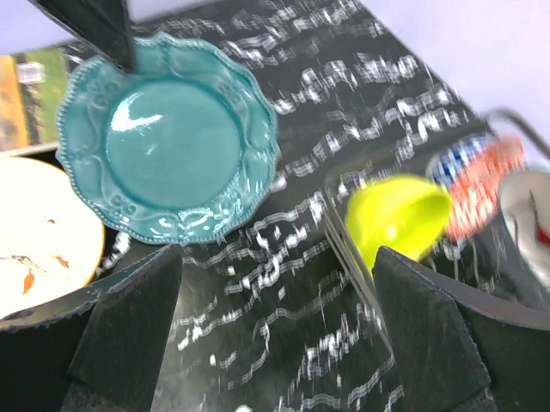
| the lime-yellow bowl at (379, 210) distance along gripper axis | 10 cm |
| the lime-yellow bowl sideways distance from gripper | 9 cm right |
| the teal plate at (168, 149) lateral offset from jaws | 10 cm left |
